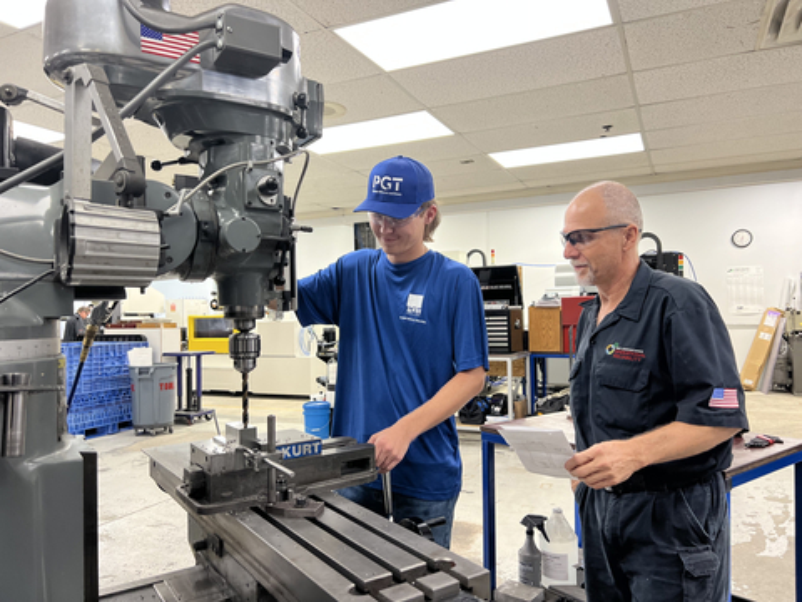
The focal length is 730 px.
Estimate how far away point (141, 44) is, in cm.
134.5
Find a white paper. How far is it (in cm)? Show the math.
Location: (540, 448)
Opposite edges: (500, 427), (572, 477)
Span in pixels = sqrt((572 - 500)^2 + (477 - 427)^2) = 88 px
True span ≈ 20.9 cm
Depth = focal length * true span / span in pixels = 730 * 20.9 / 88 = 173.4 cm
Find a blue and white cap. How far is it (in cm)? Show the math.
Location: (398, 188)
Opposite edges: (355, 209), (430, 173)
Span in pixels = sqrt((430 - 355)^2 + (209 - 173)^2) = 83 px
True span ≈ 21.3 cm
Depth = focal length * true span / span in pixels = 730 * 21.3 / 83 = 187.3 cm
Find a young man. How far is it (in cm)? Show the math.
Location: (401, 345)
Opposite edges: (388, 161), (438, 542)
Span in pixels = sqrt((438 - 388)^2 + (542 - 161)^2) = 384 px
True span ≈ 97.6 cm
Depth = focal length * true span / span in pixels = 730 * 97.6 / 384 = 185.5 cm
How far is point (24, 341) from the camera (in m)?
1.22
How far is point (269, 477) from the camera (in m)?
1.44
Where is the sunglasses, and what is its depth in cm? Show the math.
Location: (585, 234)
Opposite edges: (562, 239), (629, 224)
Span in pixels = sqrt((629 - 562)^2 + (239 - 224)^2) = 69 px
True span ≈ 17.9 cm
Depth = focal length * true span / span in pixels = 730 * 17.9 / 69 = 189.4 cm
